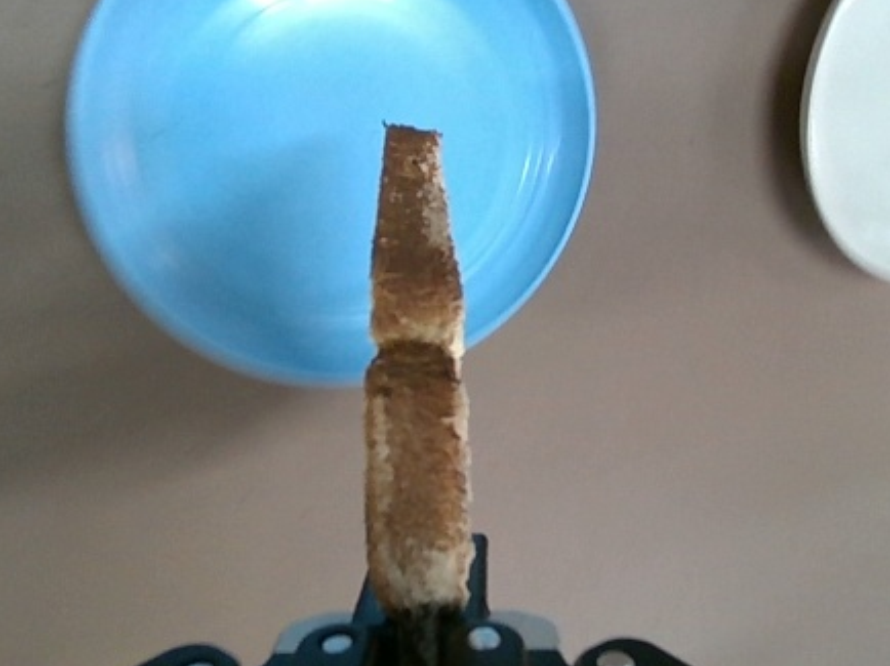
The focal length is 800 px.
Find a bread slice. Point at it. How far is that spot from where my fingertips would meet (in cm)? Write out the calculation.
Where the fingertips would meet: pixel (432, 581), depth ≈ 16.4 cm
Bread slice: pixel (411, 478), depth ≈ 11.3 cm
Ahead = object depth - fingertip depth = 11.3 - 16.4 = -5.1 cm
Right of the fingertips ≈ 0.0 cm
Down from the fingertips ≈ -3.4 cm
Straight-line distance = sqrt(ahead^2 + right^2 + down^2) = sqrt((-5.1)^2 + 0.0^2 + (-3.4)^2) = 6.1 cm
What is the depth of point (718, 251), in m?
0.41
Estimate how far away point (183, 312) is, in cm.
30.8
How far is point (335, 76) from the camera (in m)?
0.30
